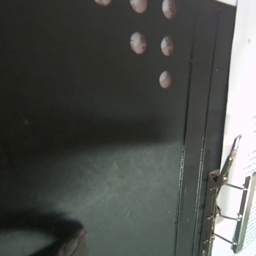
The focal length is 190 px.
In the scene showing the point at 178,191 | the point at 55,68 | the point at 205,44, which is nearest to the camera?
the point at 55,68

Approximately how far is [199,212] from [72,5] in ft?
0.437

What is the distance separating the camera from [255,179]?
6.15 inches

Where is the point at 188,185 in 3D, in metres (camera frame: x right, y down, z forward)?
(0.039, 0.035, 0.118)

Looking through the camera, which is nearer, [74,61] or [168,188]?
[74,61]

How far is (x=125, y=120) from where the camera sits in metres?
0.087

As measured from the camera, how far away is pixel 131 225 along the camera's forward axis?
4.24 inches

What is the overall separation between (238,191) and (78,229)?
0.417 ft

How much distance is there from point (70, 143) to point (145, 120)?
3.2cm

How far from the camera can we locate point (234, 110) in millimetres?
117

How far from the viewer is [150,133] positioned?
0.310ft

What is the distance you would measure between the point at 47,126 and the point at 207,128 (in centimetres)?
8.3

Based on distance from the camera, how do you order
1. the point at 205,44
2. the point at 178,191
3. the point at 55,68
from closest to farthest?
the point at 55,68 < the point at 205,44 < the point at 178,191

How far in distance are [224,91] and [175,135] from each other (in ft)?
0.141

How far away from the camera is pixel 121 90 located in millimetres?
83

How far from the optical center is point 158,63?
0.280 ft

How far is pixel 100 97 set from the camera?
80 millimetres

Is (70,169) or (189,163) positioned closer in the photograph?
(70,169)

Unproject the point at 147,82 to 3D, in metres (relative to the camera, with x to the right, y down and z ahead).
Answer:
(0.009, -0.019, 0.086)

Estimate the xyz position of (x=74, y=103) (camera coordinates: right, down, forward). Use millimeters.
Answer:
(-18, -8, 78)

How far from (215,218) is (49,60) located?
0.487 feet

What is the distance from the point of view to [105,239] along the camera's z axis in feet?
0.338
